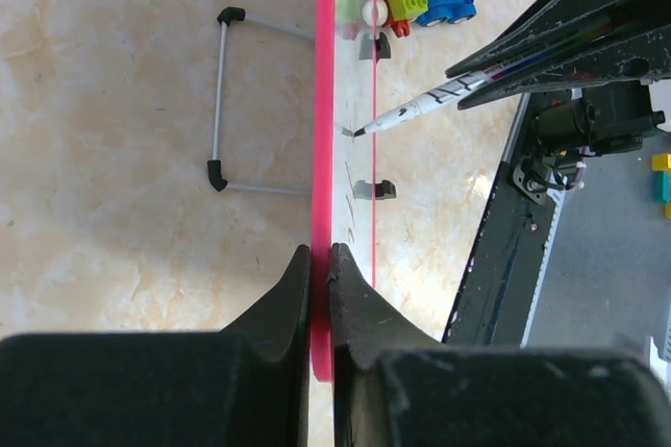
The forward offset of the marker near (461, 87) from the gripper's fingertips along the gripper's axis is 0.098 m.
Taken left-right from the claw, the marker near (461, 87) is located 0.066 m right.
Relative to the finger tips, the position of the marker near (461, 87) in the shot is higher.
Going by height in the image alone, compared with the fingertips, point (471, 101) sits higher.
